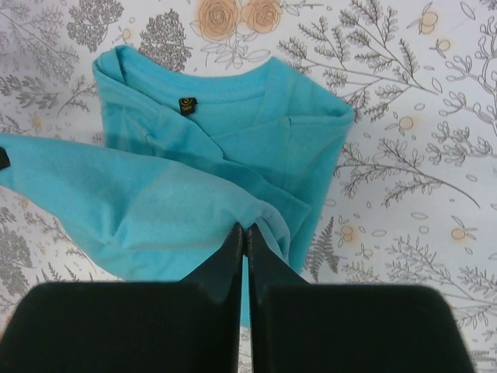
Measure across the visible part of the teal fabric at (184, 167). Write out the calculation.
True span ≈ 23.0 cm
Edge pixels: (7, 153), (330, 179)
Span in the image = √((330 − 7)² + (179 − 153)²) = 324 px
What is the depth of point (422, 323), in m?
0.031
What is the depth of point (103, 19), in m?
0.298
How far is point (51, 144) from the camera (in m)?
0.205
